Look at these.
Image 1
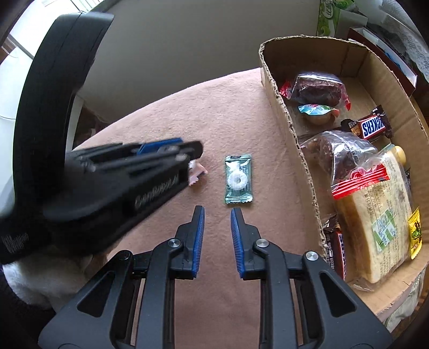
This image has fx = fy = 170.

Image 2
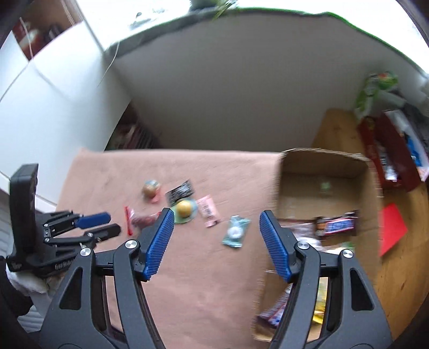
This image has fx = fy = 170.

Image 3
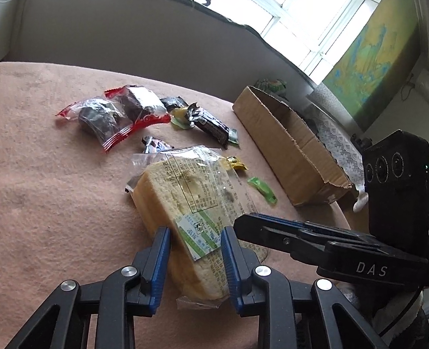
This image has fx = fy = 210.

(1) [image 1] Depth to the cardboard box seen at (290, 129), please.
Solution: 4 inches
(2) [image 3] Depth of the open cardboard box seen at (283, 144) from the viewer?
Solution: 12 inches
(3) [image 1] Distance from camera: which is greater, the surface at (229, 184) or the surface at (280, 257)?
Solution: The surface at (229, 184)
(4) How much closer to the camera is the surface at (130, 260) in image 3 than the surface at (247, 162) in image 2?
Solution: 6 inches
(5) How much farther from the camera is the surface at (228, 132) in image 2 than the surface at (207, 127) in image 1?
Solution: 28 inches
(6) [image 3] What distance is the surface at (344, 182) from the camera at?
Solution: 14 inches
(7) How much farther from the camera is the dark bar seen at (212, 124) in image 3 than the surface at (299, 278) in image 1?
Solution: 9 inches
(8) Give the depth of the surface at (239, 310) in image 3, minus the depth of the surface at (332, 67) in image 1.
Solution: -3 inches
